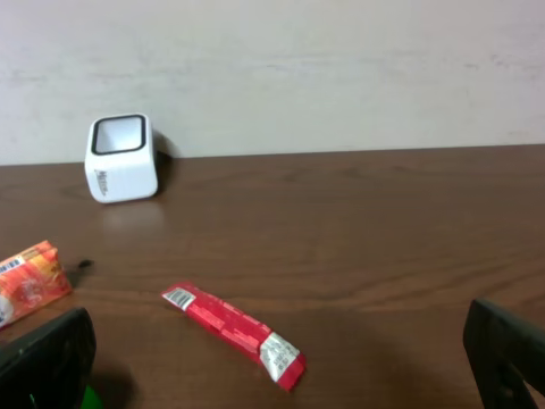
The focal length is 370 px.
The horizontal offset in the image from the tool tip to the red stick packet at 224,319 is 4 cm to the left.
